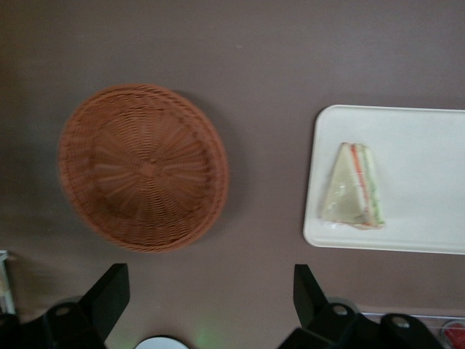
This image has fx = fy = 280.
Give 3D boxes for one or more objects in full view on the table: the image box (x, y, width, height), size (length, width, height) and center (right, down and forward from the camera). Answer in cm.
brown wicker basket: [59, 84, 170, 168], [28.3, 28.2, 5.4], [-15.1, -0.6, 49.7] cm

